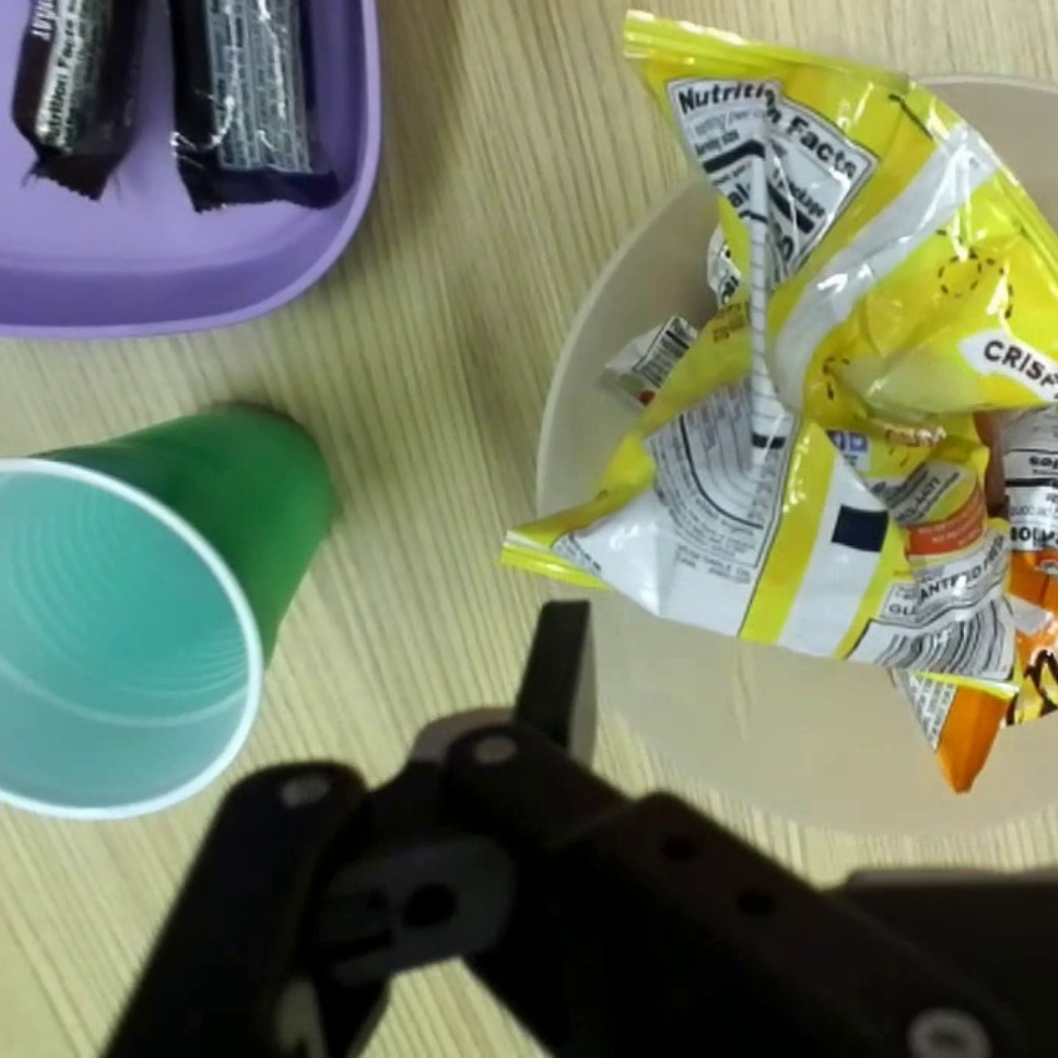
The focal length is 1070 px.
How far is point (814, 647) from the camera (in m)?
0.240
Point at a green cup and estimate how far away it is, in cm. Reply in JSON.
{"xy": [74, 578], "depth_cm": 30.5}
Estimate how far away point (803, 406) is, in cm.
22.0
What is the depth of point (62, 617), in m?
0.298
